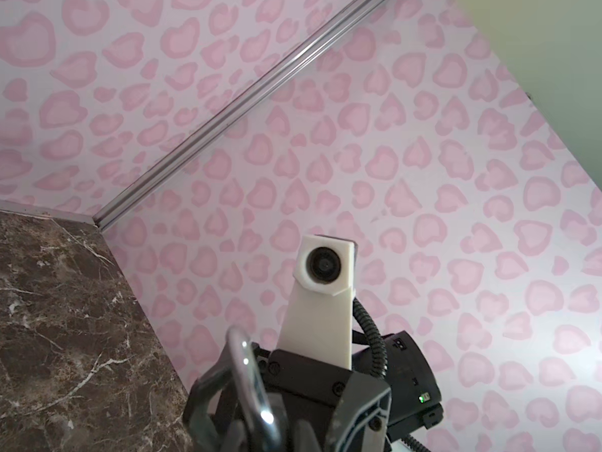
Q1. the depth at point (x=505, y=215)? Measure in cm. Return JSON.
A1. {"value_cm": 76.8}

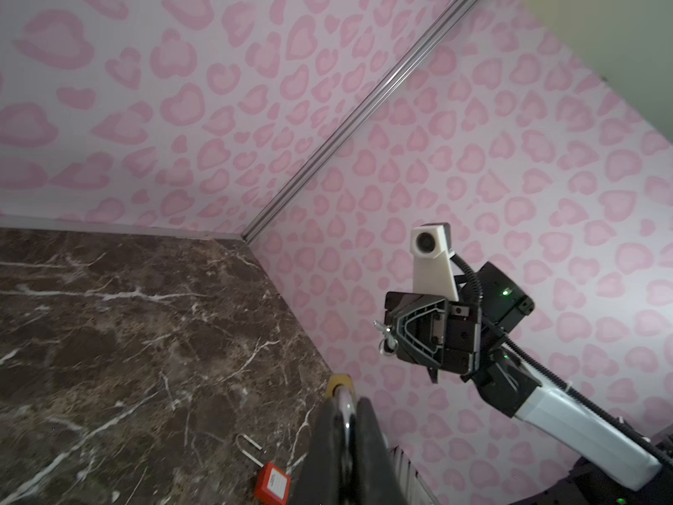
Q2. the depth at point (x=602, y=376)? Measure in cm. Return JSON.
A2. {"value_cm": 64.0}

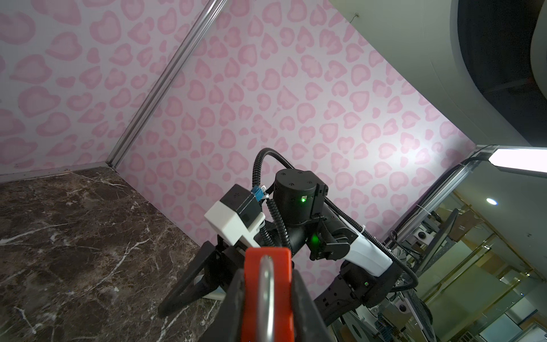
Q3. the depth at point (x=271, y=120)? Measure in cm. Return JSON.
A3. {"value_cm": 72.8}

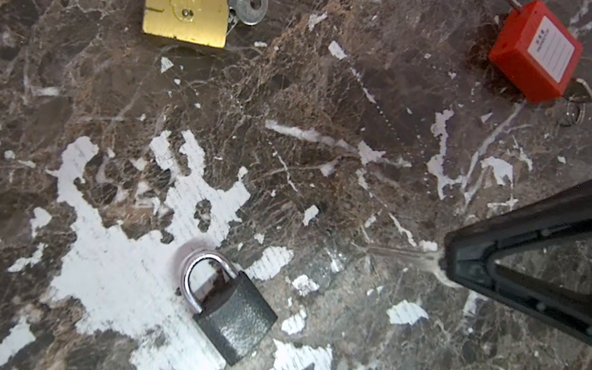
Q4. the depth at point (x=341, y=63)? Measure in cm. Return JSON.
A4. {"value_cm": 24.3}

